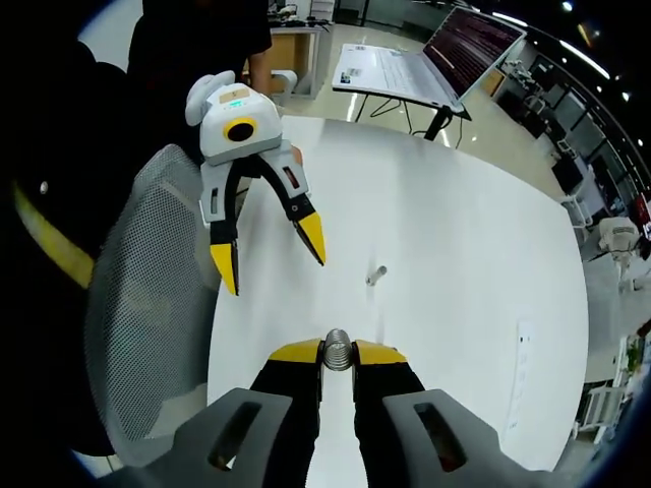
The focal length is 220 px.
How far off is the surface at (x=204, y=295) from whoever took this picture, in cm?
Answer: 29.1 centimetres
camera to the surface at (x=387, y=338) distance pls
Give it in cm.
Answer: 29.0 centimetres
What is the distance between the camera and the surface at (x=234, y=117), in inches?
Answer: 5.2 inches
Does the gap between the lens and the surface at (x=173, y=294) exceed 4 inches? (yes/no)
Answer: yes
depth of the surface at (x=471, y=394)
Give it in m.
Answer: 0.255 metres
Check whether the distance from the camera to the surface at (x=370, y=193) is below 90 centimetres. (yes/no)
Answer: yes
